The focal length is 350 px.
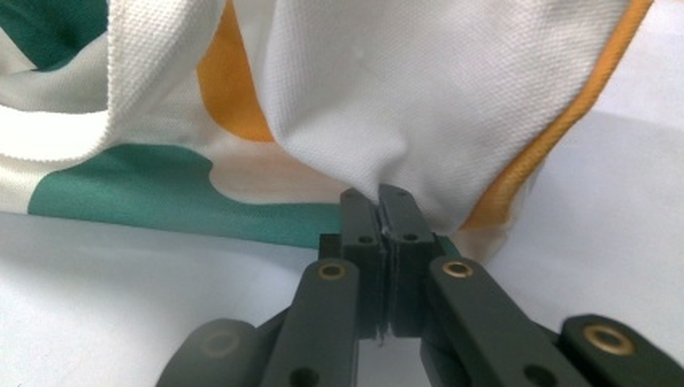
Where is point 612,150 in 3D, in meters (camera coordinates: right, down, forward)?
(0.127, -0.020, 0.164)

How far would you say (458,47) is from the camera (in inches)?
3.29

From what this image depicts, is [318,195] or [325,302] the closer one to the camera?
[325,302]

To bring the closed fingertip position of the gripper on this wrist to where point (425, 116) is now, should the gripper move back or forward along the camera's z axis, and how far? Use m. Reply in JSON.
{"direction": "back", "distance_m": 0.019}

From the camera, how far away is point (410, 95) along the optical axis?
0.094 m

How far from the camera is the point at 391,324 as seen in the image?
81mm

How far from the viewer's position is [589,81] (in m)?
0.074

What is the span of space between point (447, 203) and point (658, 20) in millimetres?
248

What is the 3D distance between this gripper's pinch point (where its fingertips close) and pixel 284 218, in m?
0.032

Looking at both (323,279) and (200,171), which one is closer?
(323,279)

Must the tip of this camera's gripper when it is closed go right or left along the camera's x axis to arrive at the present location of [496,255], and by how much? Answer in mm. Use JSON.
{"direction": "right", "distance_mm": 47}

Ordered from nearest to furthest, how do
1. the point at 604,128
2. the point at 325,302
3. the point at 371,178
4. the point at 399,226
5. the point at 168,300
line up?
the point at 325,302 < the point at 399,226 < the point at 371,178 < the point at 168,300 < the point at 604,128

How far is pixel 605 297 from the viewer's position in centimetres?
12.3

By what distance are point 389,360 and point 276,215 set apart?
0.061 metres

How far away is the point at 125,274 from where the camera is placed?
0.134 m

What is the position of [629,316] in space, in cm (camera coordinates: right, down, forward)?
(9.9, 4.2, 11.9)

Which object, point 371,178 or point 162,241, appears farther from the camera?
point 162,241

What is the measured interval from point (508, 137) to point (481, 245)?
0.155ft

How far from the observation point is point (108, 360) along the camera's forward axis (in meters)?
0.116

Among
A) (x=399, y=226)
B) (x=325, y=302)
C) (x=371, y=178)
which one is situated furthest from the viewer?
(x=371, y=178)

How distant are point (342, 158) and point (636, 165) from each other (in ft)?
0.474

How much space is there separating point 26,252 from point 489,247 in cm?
18.2

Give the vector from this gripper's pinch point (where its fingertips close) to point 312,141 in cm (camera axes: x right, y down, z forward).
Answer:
(-1.7, -2.2, -1.1)

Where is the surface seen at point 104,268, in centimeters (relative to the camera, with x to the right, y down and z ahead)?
(-9.3, 3.0, 13.6)

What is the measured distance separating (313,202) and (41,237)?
11.7 cm

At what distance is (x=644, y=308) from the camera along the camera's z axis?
0.395ft

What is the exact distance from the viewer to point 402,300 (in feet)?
0.254
